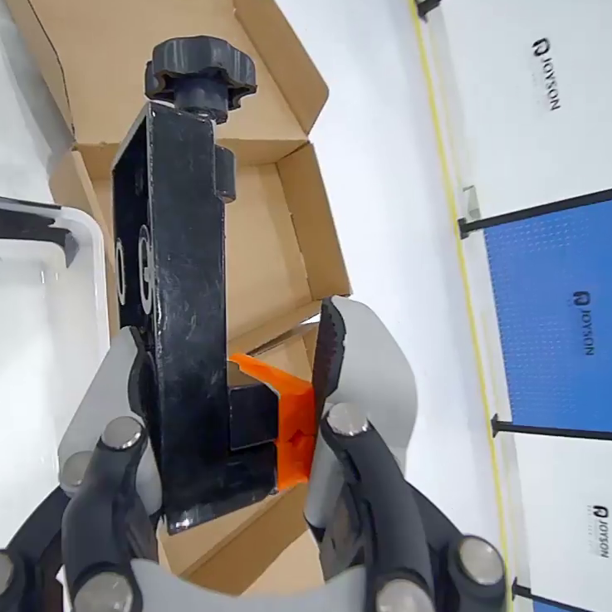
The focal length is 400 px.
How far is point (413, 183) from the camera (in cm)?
212.4
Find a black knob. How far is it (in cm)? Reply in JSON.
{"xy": [199, 74], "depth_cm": 10.4}
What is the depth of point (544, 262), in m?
2.390
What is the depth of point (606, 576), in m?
2.616
